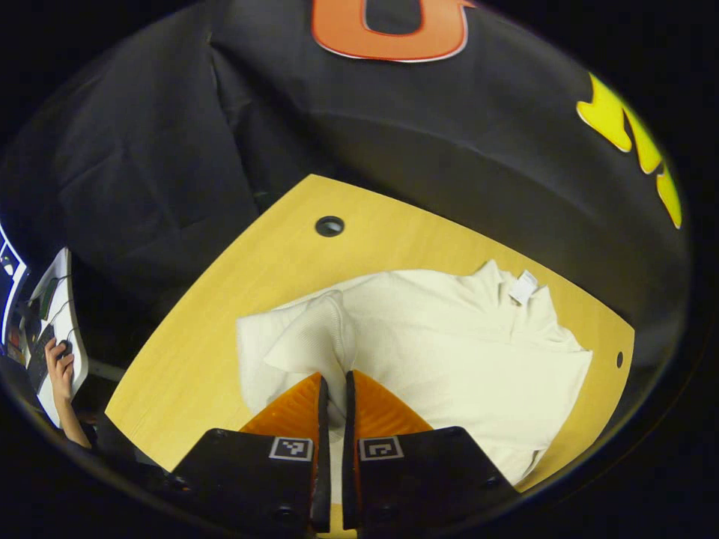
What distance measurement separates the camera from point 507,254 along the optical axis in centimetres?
41.3

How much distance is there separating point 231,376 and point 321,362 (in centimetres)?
21.9

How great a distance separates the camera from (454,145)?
305 millimetres

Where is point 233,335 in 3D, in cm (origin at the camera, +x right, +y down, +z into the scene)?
(-18.2, 10.9, 30.0)

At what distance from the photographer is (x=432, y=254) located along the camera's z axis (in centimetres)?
40.7

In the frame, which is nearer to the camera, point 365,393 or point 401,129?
point 365,393

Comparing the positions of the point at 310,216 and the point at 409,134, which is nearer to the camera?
the point at 409,134

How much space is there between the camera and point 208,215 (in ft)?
2.097

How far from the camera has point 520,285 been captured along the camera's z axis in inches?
13.90

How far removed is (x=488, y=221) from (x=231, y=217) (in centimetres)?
72.8

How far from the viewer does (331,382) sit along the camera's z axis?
0.126 metres

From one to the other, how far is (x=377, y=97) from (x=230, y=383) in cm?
53.3

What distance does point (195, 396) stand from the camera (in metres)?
0.233

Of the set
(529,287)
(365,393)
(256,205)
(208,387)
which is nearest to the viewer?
(365,393)

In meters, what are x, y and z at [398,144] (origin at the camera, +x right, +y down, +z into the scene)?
(0.069, -0.241, 0.352)

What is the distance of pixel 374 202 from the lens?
49.4 centimetres

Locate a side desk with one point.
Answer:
[61, 314]

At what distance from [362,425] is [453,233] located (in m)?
0.432
